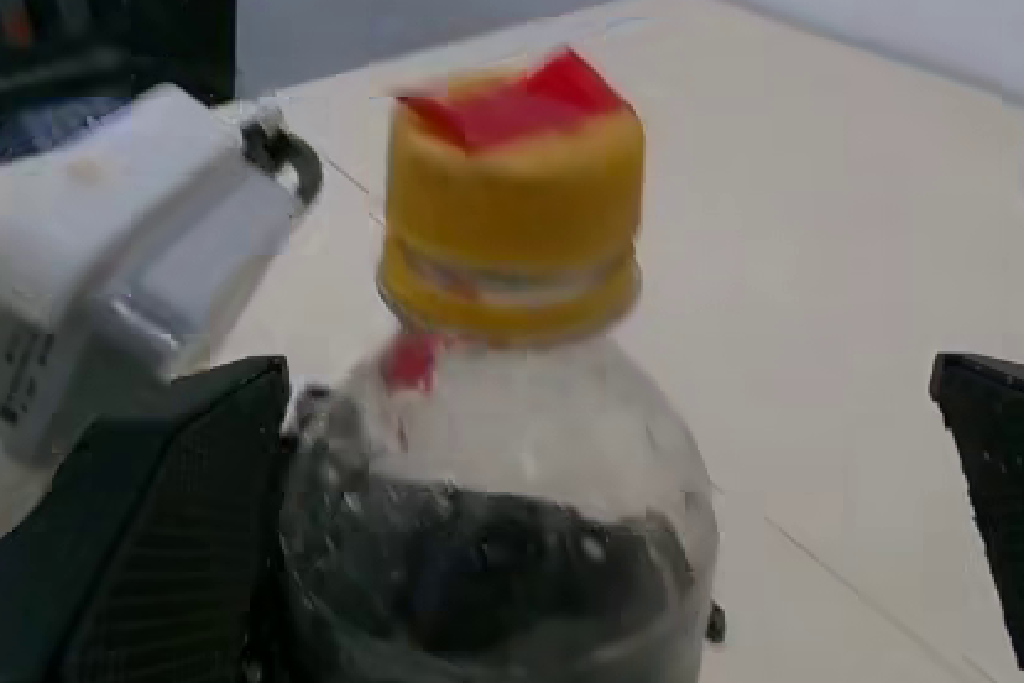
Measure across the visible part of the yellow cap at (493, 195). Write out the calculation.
True size ≈ 2.7 cm
Edges: (386, 189), (640, 204)
Size in pixels = sqrt((640 - 386)^2 + (204 - 189)^2) = 254 px
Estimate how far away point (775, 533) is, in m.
0.33
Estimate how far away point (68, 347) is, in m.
0.11
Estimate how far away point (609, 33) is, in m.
0.75
